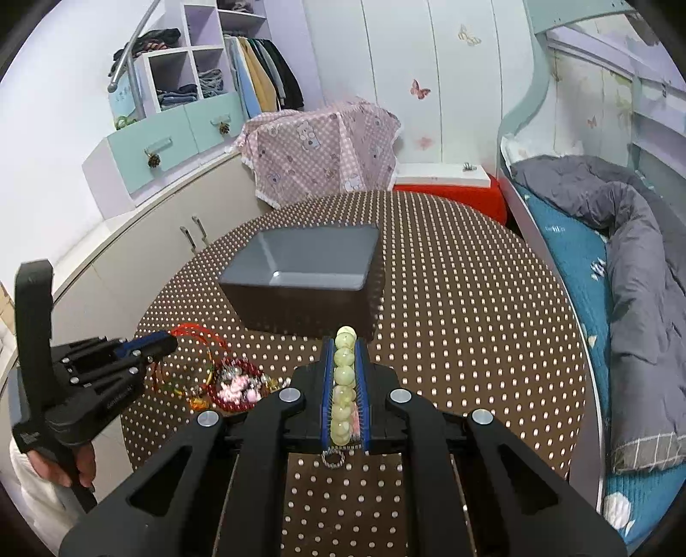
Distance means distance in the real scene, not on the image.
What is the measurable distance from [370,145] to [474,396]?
124.0 cm

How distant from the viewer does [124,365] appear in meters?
0.135

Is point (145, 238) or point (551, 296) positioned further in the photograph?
point (145, 238)

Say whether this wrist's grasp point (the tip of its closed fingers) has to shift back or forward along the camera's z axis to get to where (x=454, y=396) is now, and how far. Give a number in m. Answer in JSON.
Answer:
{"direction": "forward", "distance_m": 0.046}

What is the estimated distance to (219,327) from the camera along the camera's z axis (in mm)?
278

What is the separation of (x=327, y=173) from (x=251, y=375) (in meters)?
0.946

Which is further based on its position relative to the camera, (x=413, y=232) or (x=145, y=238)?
(x=145, y=238)

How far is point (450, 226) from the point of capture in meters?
0.351

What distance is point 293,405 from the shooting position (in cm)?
7.1

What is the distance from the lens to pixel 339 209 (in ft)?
1.458

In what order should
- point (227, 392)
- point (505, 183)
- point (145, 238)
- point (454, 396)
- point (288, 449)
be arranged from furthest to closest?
point (505, 183), point (145, 238), point (227, 392), point (454, 396), point (288, 449)

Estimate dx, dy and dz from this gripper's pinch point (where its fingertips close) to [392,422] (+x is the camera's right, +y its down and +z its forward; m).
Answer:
(0.014, 0.004, -0.062)

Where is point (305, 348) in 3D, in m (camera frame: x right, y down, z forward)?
(-0.033, 0.064, 0.238)

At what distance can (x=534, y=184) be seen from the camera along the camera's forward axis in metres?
0.939

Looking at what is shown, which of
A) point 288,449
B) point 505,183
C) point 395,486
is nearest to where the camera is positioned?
point 288,449

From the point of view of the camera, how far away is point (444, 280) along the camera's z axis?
0.274 m

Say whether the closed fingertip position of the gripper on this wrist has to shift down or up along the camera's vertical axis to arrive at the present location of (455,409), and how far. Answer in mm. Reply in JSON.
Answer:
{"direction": "down", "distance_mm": 60}

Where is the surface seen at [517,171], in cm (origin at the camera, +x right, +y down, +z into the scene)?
(89.7, -55.2, 105.2)

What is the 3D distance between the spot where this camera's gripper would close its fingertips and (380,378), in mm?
45

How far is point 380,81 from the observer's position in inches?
48.98

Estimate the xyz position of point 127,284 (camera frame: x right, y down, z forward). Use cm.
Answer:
(-62.7, 1.3, 59.1)

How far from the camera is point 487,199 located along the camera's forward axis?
4.018 ft

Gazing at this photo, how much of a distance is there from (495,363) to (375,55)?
5.533 ft

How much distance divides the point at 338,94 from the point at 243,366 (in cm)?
168.1

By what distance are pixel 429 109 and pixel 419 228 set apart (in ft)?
4.567

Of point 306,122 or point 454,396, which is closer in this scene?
point 454,396

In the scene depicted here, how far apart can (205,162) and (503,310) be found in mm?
1141
